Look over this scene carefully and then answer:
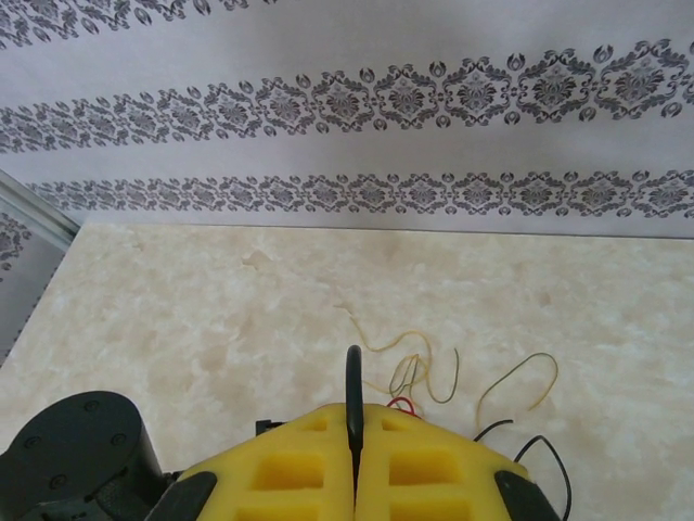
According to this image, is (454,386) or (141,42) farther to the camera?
(454,386)

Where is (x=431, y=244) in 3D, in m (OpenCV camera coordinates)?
(0.105, -0.025, 0.534)

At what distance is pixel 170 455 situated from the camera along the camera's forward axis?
48.8 centimetres

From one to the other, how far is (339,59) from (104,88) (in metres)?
0.263

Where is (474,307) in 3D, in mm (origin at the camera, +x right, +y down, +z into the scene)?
(143, 48, 480)

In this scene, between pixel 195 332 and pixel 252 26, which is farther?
pixel 195 332

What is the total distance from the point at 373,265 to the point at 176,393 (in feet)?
0.959

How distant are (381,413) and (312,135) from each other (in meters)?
0.396

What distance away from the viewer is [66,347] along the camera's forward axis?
609mm

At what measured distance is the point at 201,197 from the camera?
1.933 feet

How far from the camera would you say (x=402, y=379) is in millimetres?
461

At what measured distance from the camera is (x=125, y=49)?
1.288 ft

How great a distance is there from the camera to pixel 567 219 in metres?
0.471

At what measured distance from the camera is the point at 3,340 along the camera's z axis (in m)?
0.673

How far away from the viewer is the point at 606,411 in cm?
39.6

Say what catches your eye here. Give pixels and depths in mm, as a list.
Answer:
- patterned wall (347, 109): 402 mm

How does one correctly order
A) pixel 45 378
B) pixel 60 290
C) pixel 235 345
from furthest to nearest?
pixel 60 290 > pixel 45 378 > pixel 235 345

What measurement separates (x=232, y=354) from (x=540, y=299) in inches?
14.48
